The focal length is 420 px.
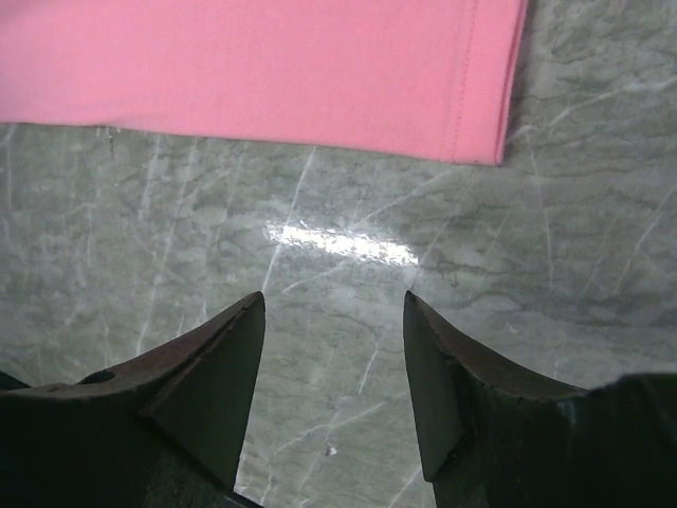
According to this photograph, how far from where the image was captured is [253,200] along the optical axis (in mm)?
235

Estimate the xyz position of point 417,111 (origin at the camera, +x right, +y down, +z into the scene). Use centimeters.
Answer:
(3.1, -6.1, 18.0)

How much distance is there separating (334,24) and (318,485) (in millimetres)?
265

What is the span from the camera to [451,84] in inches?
6.75

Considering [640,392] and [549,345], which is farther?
[549,345]

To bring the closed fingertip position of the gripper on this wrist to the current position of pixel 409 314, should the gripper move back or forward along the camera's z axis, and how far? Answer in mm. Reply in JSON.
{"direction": "back", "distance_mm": 22}

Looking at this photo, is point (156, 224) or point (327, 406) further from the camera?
point (156, 224)

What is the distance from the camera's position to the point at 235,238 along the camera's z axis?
0.811ft

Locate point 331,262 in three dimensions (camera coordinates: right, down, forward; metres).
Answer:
(-0.008, 0.006, 0.221)

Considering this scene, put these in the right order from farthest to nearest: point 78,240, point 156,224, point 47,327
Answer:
point 47,327 → point 78,240 → point 156,224

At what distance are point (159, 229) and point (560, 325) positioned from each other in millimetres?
242

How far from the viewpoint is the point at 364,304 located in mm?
219

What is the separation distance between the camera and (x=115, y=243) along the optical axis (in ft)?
0.980

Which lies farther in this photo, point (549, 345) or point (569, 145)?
point (549, 345)

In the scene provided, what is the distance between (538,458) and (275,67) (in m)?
0.204

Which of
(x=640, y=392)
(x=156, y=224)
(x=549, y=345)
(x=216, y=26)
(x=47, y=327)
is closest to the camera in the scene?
(x=640, y=392)

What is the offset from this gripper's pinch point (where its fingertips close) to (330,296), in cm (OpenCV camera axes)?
(-0.4, 0.6, 7.7)

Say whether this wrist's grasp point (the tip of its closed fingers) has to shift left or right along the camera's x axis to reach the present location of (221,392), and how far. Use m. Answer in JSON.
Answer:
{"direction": "left", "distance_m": 0.024}

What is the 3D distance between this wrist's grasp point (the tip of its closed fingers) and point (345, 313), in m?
0.078

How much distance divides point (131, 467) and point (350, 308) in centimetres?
16.4

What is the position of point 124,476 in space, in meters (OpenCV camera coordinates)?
(-0.033, 0.034, 0.062)

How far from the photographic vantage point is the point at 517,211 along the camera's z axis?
17.5cm

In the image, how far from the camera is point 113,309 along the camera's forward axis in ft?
1.047

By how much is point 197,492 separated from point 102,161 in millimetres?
268

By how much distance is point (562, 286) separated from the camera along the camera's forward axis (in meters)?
0.174

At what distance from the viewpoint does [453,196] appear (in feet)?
0.607

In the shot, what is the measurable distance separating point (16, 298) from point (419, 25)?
0.423 metres
